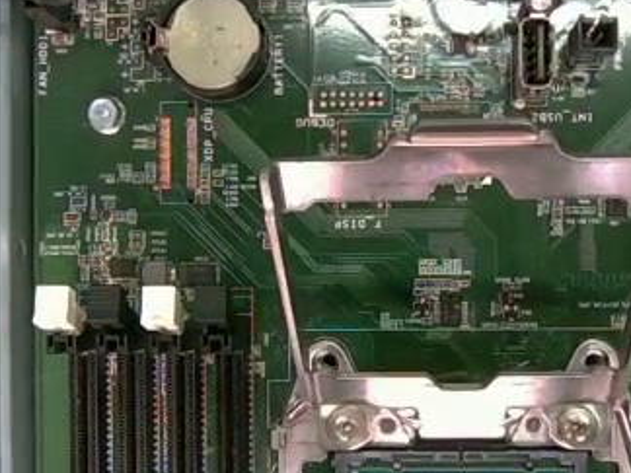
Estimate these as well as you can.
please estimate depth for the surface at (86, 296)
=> 15.2 centimeters
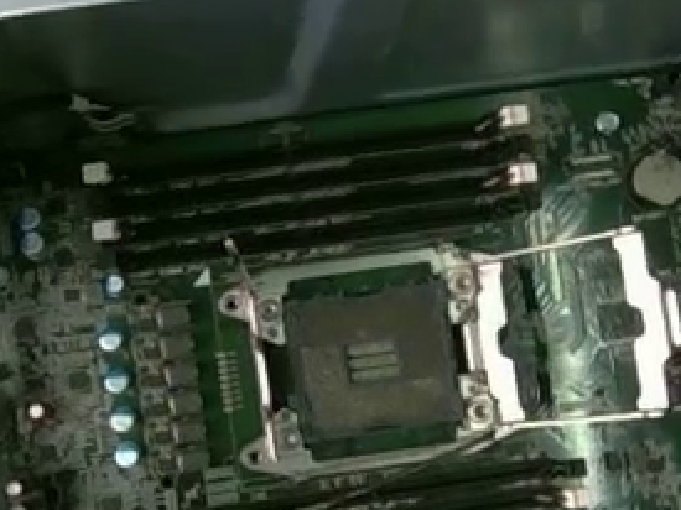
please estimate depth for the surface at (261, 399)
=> 34.6 centimeters
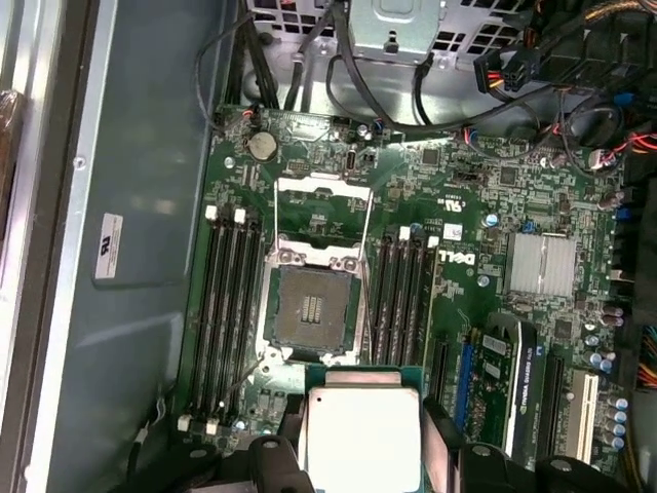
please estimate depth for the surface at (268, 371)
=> 29.3 centimeters
